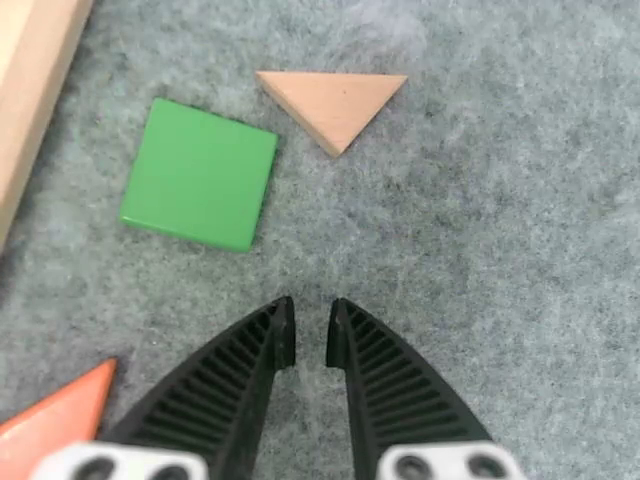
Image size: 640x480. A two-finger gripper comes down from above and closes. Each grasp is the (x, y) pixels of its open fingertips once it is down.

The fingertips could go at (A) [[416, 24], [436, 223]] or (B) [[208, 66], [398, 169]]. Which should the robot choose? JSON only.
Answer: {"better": "B", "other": "slips"}

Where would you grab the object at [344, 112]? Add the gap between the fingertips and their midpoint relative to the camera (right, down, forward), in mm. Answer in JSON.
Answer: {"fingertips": [[329, 43], [344, 194]], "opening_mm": 47, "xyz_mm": [2, -38, 138]}

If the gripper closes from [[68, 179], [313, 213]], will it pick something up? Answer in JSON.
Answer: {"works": true}

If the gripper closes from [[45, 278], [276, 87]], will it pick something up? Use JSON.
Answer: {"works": false, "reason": "blocked"}

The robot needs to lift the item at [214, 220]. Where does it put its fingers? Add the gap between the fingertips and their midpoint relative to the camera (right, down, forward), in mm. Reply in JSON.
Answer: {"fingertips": [[94, 149], [300, 208]], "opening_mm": 57, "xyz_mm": [-36, -17, 127]}

